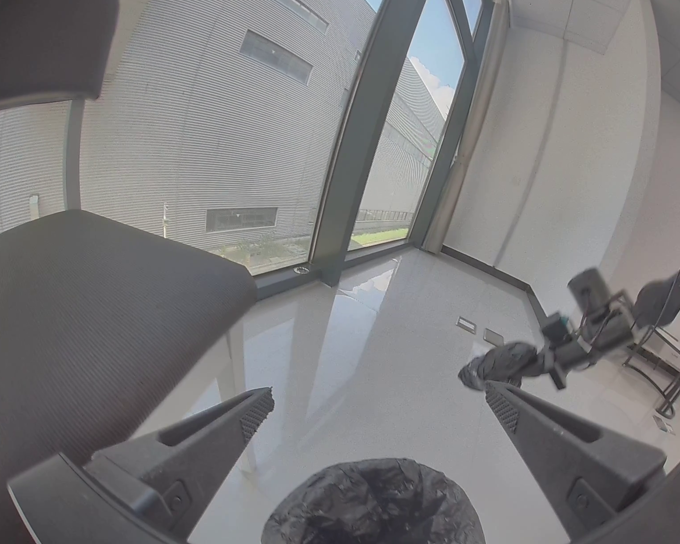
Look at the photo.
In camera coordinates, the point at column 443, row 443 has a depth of forty-eight centimetres.
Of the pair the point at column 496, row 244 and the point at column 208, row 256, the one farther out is the point at column 496, row 244.
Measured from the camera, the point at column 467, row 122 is one hundred seventy-one centimetres away.
